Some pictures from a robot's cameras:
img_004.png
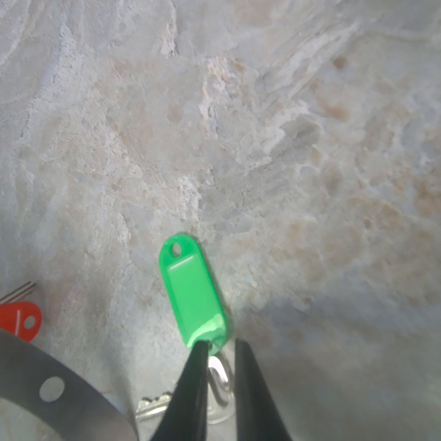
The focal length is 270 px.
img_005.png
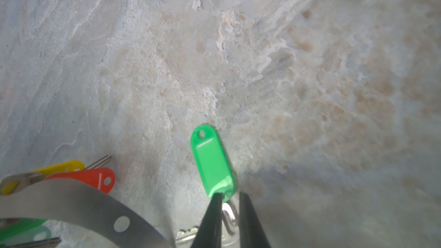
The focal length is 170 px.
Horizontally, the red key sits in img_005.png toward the left.
